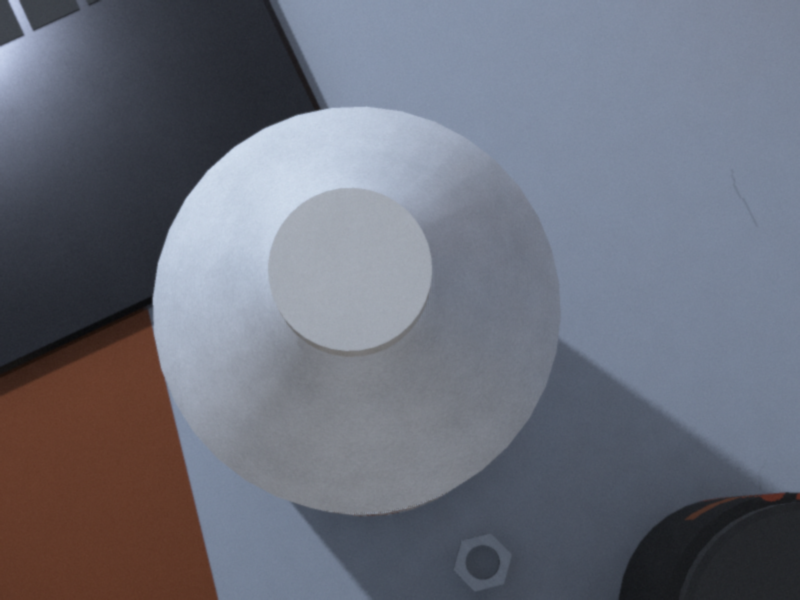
how far is it the nut at (x=500, y=570) to the bottle at (x=356, y=310)
Measure in centimetres. No need to be exact.
I get 31 cm.
What's the distance to the nut at (x=500, y=570) from the camera position (centimetres)? No need to be exact.
I'd say 73 cm.
Does the bottle at (x=356, y=310) lie farther from the camera than the spot at pixel (x=354, y=34)? Write 1 for yes and 0 for no.
0
